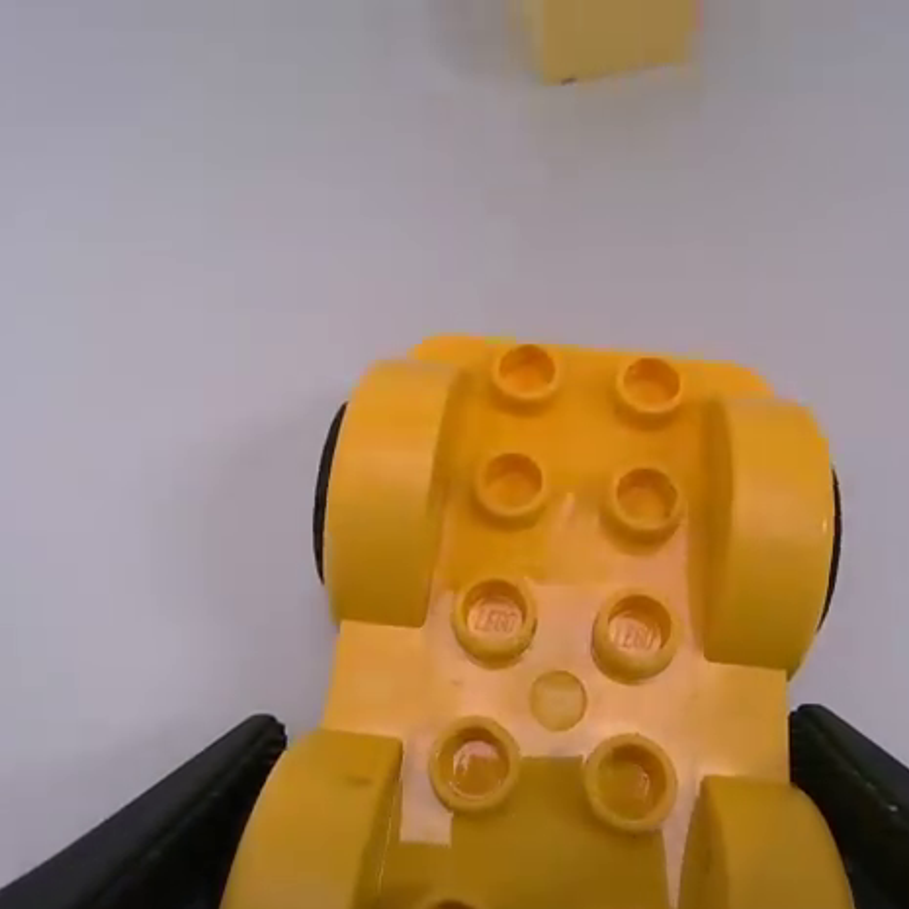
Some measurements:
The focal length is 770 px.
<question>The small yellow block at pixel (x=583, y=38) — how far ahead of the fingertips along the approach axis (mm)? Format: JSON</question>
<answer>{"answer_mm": 107}</answer>
